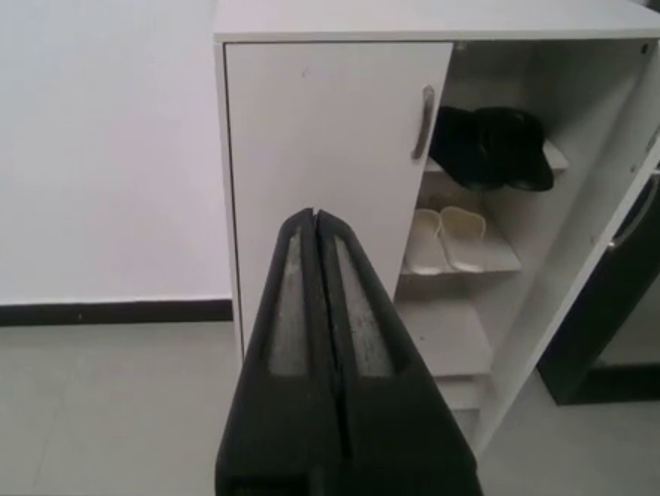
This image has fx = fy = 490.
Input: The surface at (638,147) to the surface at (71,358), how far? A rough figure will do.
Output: ~39 inches
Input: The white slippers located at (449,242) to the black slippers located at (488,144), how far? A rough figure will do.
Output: ~7 inches
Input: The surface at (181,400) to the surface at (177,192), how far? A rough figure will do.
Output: ~15 inches
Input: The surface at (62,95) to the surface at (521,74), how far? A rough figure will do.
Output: ~27 inches
